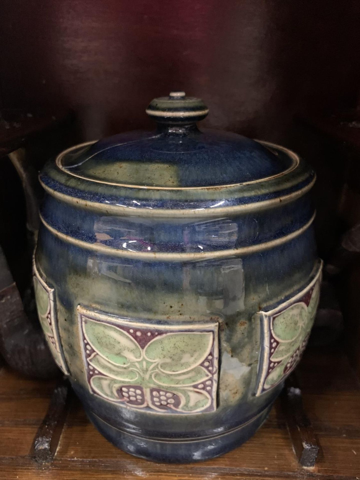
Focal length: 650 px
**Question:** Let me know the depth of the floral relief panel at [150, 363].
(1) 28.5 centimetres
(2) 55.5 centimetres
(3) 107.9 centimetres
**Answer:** (1)

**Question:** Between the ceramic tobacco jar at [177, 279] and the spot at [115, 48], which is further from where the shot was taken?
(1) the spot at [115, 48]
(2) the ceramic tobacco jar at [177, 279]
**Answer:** (1)

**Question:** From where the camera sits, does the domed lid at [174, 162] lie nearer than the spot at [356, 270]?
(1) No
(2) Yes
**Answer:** (2)

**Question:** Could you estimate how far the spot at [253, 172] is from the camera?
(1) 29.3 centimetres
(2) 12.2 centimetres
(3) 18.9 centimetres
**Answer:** (1)

